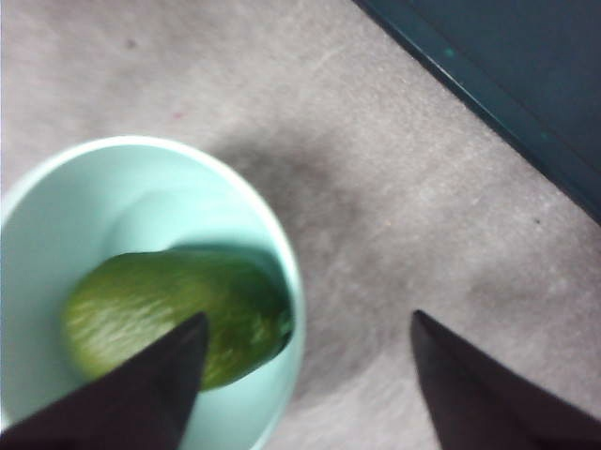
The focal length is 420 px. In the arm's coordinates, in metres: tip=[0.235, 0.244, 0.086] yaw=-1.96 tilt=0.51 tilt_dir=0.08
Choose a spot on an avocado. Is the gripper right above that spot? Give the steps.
Avocado: pixel (164, 314)
Spot straight below the gripper: (343, 304)
Offset right in the image ≈ -0.052 m
Offset up in the image ≈ 0.000 m
Image right, in the arm's axes = (cos(yaw), sin(yaw)) = (cos(-1.96), sin(-1.96)) = (-0.379, -0.925)
Image up, in the arm's axes = (-sin(yaw), cos(yaw)) = (0.925, -0.379)
Move = offset right × image right + offset up × image up = -0.052 × (-0.379, -0.925) + 0.000 × (0.925, -0.379) = (0.020, 0.048) m
Goal = tip + move = (0.235, 0.244) + (0.020, 0.048) = (0.255, 0.292) m
Length of the move = √(0.020² + 0.048²) = 0.052 m
Lined up (within 0.02 m)? 0.052 ≥ 0.02, so no
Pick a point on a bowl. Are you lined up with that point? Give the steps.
Bowl: pixel (282, 244)
Spot straight below the gripper: (343, 304)
Offset right in the image ≈ -0.011 m
Offset up in the image ≈ 0.024 m
Image right, in the arm's axes = (cos(yaw), sin(yaw)) = (cos(-1.96), sin(-1.96)) = (-0.379, -0.925)
Image up, in the arm's axes = (-sin(yaw), cos(yaw)) = (0.925, -0.379)
Move = offset right × image right + offset up × image up = -0.011 × (-0.379, -0.925) + 0.024 × (0.925, -0.379) = (0.026, 0.001) m
Goal = tip + move = (0.235, 0.244) + (0.026, 0.001) = (0.261, 0.245) m
Length of the move = √(0.026² + 0.001²) = 0.026 m
Lined up (within 0.02 m)? 0.026 ≥ 0.02, so no
